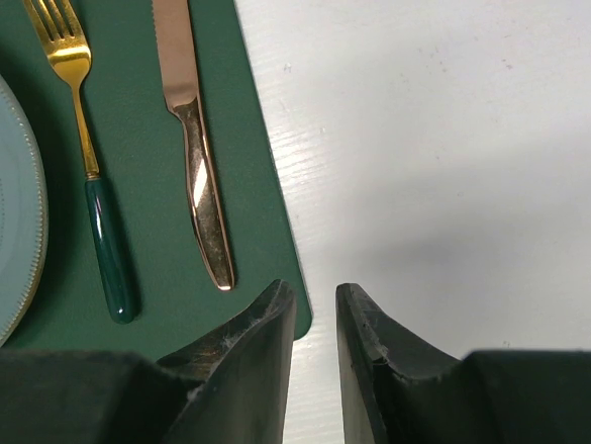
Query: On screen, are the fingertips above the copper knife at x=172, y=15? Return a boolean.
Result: False.
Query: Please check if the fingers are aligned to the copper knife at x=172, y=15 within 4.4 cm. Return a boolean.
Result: False
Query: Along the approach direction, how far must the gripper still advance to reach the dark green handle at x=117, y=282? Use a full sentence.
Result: Along the tool axis, the dark green handle at x=117, y=282 sits beyond the tool tip by 4.0 cm.
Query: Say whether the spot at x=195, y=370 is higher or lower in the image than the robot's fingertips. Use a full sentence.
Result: The spot at x=195, y=370 is lower in the image.
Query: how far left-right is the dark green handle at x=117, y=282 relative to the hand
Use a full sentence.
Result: To be in line with the dark green handle at x=117, y=282, the fingertips should slide 11.0 cm to the left.
